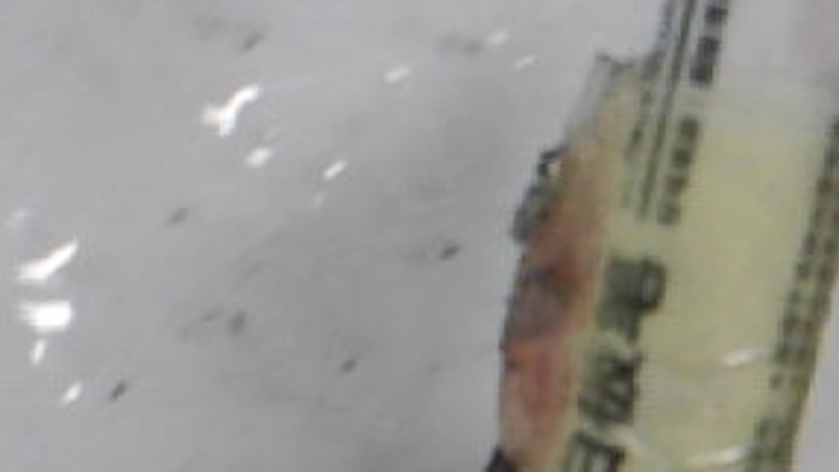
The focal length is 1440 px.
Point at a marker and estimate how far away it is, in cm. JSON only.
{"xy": [693, 203], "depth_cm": 9.7}
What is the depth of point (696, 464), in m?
0.100
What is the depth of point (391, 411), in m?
0.167
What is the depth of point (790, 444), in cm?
10.4
